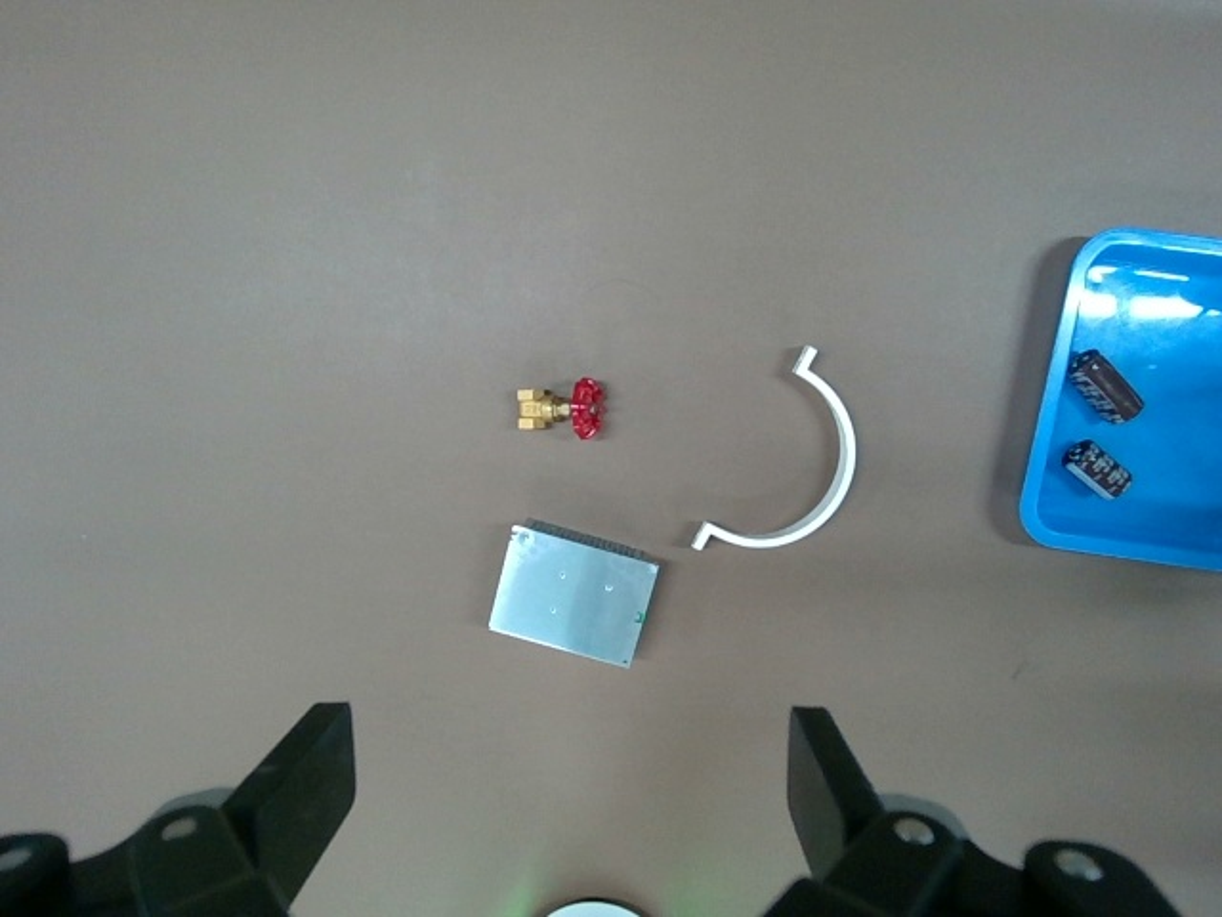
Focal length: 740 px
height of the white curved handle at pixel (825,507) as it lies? 2.5 cm
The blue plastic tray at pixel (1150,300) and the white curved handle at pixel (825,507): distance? 31.9 cm
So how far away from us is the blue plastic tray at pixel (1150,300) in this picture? 61.4 cm
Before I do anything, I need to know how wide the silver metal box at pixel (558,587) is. 13.0 cm
